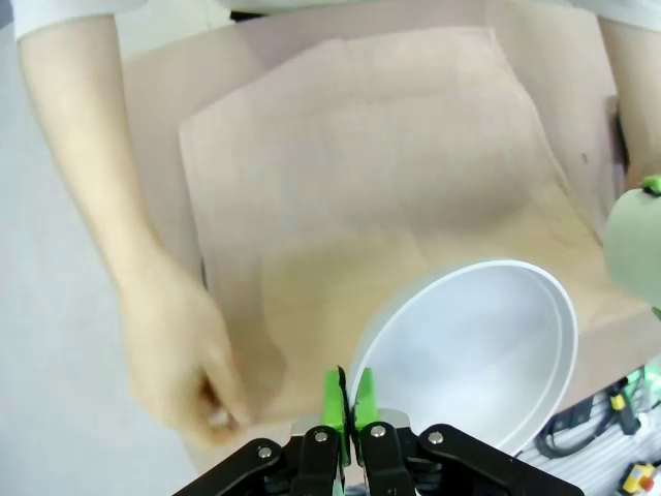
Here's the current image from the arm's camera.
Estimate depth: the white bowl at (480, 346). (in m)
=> 0.171
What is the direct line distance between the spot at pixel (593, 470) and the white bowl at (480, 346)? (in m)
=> 0.901
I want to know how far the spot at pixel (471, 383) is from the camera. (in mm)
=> 175
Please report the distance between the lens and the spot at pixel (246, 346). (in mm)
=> 408
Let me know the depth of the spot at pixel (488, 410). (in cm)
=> 17.3
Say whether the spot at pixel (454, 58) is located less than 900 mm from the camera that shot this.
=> yep
